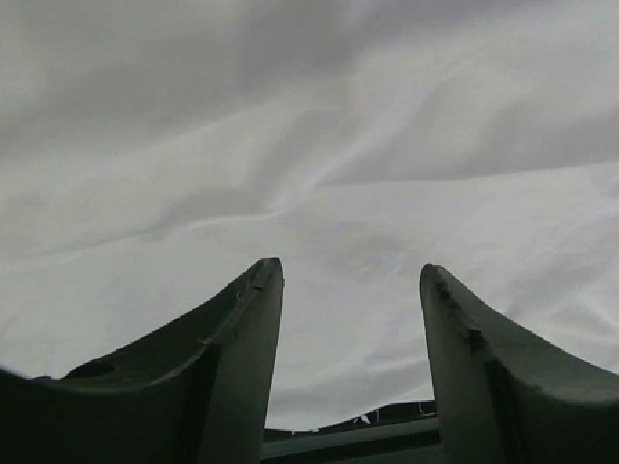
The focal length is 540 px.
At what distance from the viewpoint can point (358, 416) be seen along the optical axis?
13.67 inches

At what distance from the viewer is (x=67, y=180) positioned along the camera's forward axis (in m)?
0.20

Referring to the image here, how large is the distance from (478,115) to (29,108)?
155mm

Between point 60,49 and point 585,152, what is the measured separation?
0.20 metres

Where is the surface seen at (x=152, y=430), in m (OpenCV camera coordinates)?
(-0.017, 0.021, 0.060)

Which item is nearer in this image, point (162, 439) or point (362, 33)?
point (162, 439)

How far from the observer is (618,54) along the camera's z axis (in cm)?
18.4

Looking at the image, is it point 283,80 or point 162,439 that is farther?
point 283,80

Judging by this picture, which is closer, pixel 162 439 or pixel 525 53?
pixel 162 439

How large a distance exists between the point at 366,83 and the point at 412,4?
0.03 metres

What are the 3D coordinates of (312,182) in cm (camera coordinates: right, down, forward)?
(0.2, -1.9, 21.2)

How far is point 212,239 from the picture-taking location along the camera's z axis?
226 millimetres

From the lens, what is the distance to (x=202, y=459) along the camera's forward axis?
7.9 cm

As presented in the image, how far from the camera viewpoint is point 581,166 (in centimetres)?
21.9

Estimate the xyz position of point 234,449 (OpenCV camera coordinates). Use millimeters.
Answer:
(-13, 38, 98)

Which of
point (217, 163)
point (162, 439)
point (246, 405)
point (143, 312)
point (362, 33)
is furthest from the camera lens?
point (143, 312)

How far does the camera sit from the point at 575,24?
6.87 inches

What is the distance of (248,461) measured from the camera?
11.1cm

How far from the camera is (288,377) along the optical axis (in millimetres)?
302

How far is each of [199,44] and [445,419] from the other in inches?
5.17

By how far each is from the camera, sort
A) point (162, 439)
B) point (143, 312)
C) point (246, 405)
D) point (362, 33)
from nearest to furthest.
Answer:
point (162, 439) → point (246, 405) → point (362, 33) → point (143, 312)

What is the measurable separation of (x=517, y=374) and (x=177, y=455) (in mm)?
45

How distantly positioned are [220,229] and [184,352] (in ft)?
0.46
